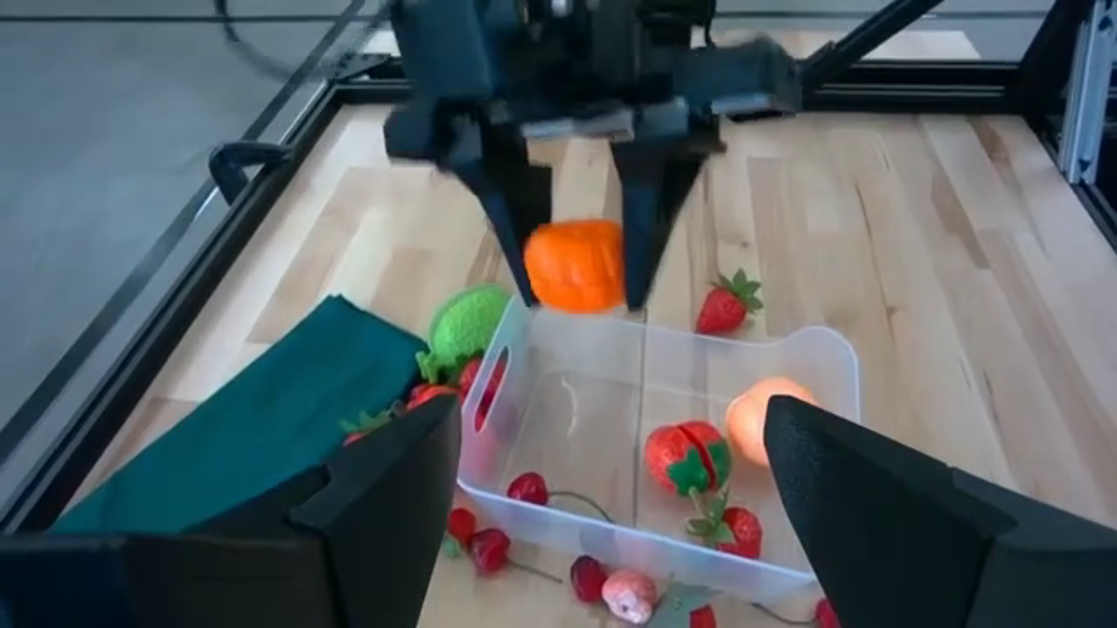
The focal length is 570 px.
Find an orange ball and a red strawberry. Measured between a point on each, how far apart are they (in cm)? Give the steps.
Orange ball: pixel (746, 410), depth ≈ 32.7 cm
Red strawberry: pixel (491, 543), depth ≈ 31.3 cm
Gap in the image plane ≈ 16.2 cm
Depth gap = 32.7 − 31.3 = 1.4 cm
Distance = √(gap in the image plane² + depth gap²) = √(16.2² + 1.4²) = 16.3 cm
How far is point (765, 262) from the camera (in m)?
0.458
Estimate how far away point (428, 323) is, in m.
0.436
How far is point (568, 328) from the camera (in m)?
0.426
